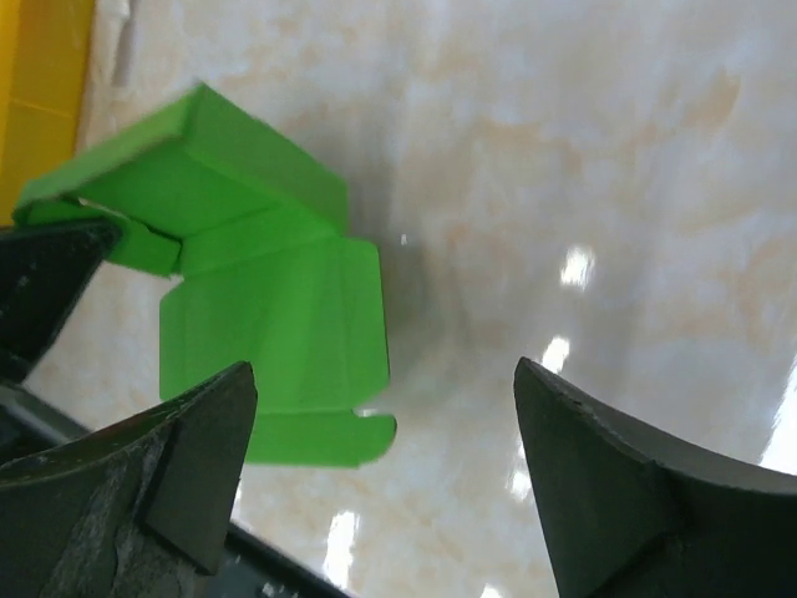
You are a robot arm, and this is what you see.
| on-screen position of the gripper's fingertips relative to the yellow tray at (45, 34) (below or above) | below |
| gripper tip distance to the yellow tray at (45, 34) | 349 mm |
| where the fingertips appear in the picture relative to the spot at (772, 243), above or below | below |
